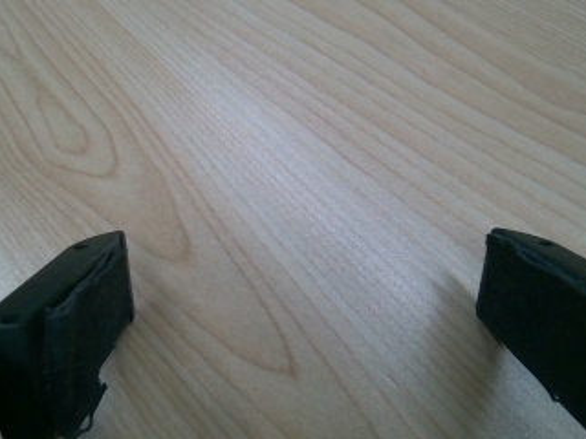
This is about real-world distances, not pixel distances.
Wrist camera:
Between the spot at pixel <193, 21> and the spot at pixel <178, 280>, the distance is 104 mm.
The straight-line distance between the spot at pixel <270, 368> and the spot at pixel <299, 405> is 10 mm.
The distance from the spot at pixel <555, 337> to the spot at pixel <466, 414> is 32 mm.
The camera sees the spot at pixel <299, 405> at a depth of 89 mm.
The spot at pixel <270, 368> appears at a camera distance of 92 mm.
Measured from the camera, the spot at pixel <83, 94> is 129 mm away.
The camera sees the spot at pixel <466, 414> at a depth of 90 mm.
